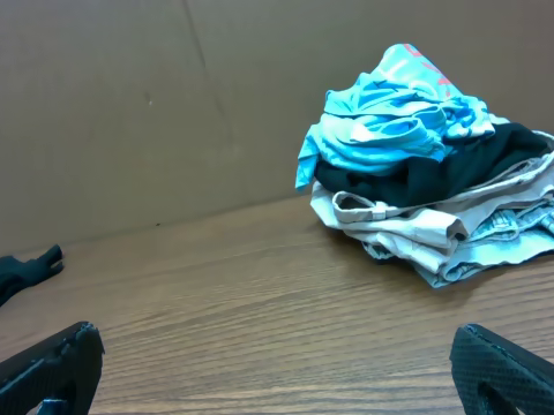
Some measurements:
Question: Point 546,299 is how far from the camera? A rough figure will do.
Answer: 0.32 meters

Question: Which is closest to the camera between point 515,209 and point 417,391?
Answer: Point 417,391

Question: how far is it point 515,209 to point 417,391
A rough figure will do.
Answer: 0.21 meters

Question: Where along the depth axis is point 495,208, counting from the camera? A rough figure will do.
Answer: 0.36 meters

Question: Could you tell me how far apart point 448,280 and point 495,208 really are? A rough figure will do.
Answer: 0.08 meters

Question: Give me the depth of point 448,280. A rough figure will do.
Answer: 0.36 meters

